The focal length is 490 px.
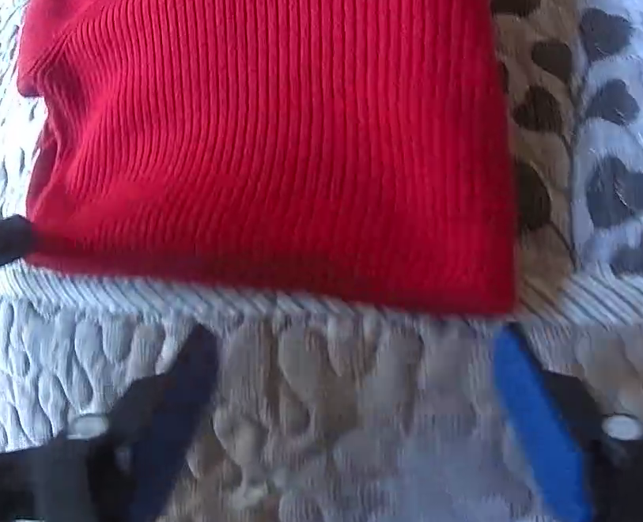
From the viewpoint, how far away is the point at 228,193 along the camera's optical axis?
0.186 m

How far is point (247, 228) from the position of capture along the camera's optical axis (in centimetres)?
18.8

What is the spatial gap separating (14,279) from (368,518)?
242 mm

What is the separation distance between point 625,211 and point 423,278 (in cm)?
9.1

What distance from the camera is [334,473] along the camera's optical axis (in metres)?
0.187

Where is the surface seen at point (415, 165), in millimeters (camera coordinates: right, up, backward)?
(34, 34, -170)

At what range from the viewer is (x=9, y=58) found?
34.4 centimetres

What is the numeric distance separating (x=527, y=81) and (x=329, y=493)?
0.657ft

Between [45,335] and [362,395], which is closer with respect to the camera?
[362,395]

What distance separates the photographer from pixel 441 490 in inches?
6.86

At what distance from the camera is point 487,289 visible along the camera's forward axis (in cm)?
17.2

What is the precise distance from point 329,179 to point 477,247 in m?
0.060

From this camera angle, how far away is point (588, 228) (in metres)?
0.176

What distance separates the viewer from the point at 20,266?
0.259 m

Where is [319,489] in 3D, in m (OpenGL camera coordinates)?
(-0.002, -0.097, -0.189)

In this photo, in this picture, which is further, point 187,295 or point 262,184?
point 187,295

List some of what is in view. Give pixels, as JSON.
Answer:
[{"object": "red ribbed knit garment", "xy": [276, 73]}]
